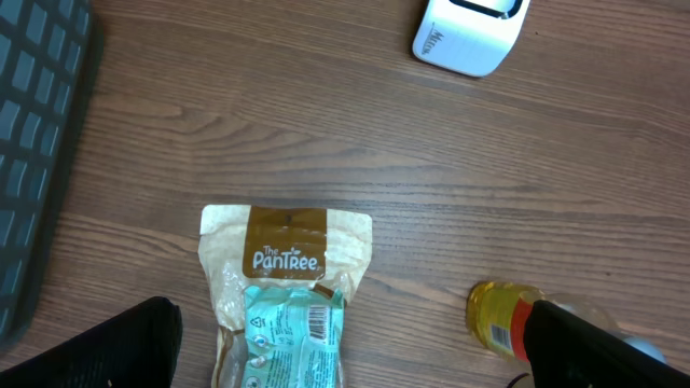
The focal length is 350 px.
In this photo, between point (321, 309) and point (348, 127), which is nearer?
point (321, 309)

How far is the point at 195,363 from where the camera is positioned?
312mm

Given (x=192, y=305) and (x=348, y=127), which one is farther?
(x=348, y=127)

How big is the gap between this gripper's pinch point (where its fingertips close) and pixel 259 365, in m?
0.210

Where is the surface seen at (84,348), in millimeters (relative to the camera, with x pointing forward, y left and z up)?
(65, 49, -29)

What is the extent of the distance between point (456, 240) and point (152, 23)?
1.254 feet

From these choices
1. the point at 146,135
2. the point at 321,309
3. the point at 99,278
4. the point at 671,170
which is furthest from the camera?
the point at 671,170

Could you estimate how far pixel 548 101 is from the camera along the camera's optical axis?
384 millimetres

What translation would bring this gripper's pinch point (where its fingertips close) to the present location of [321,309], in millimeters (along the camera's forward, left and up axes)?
(176, 18, -55)

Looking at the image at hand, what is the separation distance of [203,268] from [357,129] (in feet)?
0.659

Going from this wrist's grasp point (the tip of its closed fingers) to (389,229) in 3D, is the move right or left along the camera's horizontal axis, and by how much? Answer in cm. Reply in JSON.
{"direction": "right", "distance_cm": 4.4}

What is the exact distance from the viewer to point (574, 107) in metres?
0.385

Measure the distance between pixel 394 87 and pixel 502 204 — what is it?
16.6 cm

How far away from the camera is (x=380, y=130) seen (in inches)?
14.23

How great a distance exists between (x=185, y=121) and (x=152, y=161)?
5.0cm

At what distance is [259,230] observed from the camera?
30.6 cm

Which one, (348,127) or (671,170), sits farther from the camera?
(671,170)

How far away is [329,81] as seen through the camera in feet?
1.196

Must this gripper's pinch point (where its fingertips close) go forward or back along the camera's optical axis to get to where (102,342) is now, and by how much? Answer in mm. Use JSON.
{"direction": "back", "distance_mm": 27}

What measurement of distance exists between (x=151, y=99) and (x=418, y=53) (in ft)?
0.900

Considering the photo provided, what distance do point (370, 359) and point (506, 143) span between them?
0.850 feet

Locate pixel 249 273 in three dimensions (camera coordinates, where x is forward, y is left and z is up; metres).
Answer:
(0.293, 0.081, -0.065)

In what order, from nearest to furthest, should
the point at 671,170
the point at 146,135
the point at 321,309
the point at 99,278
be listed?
the point at 321,309
the point at 99,278
the point at 146,135
the point at 671,170

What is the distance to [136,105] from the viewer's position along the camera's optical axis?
1.125ft

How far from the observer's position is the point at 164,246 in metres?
0.325

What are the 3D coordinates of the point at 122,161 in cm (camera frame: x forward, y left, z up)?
(33.3, 21.4, 3.2)

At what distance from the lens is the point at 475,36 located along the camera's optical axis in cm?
32.5
